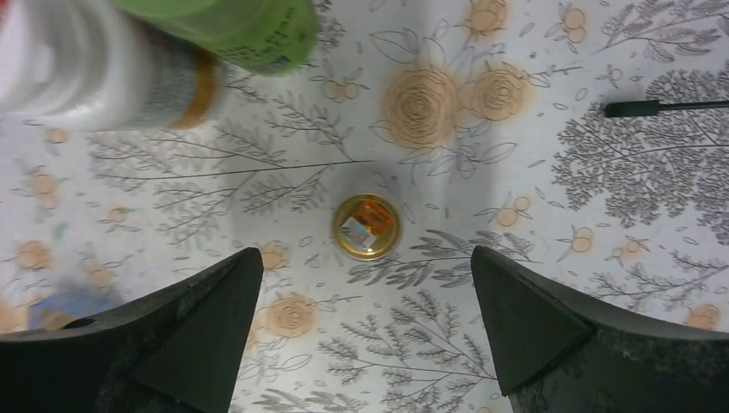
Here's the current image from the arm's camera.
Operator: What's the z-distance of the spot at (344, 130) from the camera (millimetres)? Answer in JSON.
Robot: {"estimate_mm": 200}
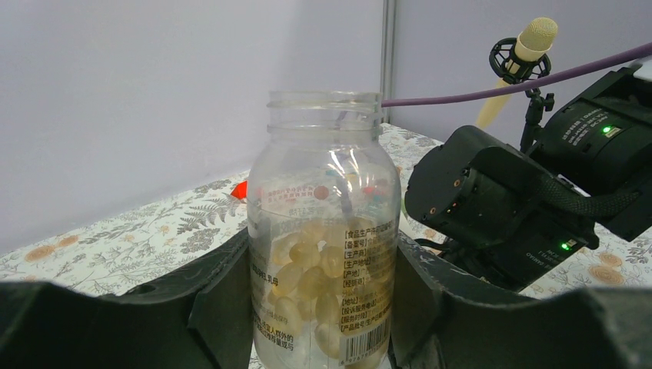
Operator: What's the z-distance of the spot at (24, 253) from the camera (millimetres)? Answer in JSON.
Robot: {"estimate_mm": 547}
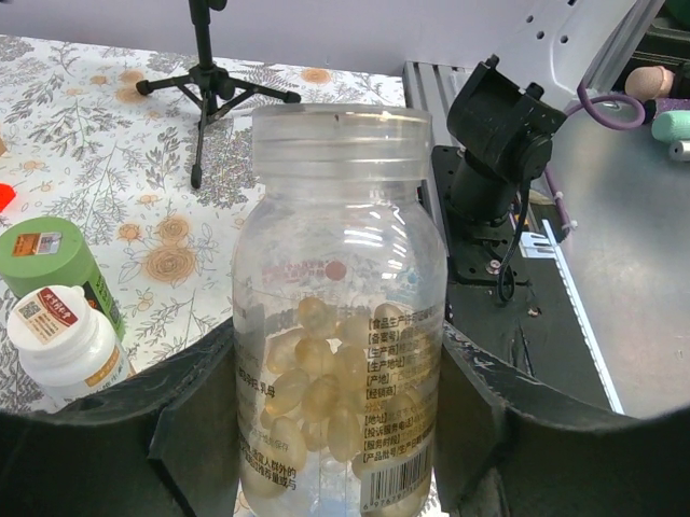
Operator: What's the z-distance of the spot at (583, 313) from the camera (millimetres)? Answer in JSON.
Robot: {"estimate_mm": 422}
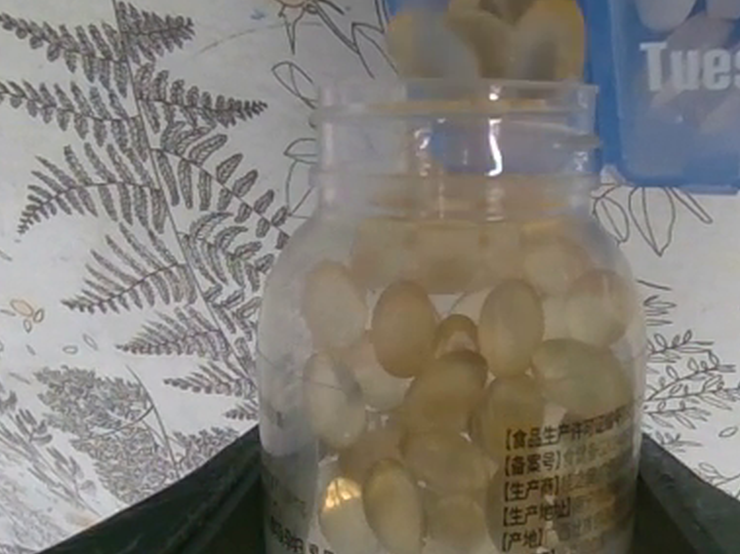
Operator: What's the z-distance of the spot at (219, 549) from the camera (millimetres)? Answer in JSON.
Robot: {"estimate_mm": 93}
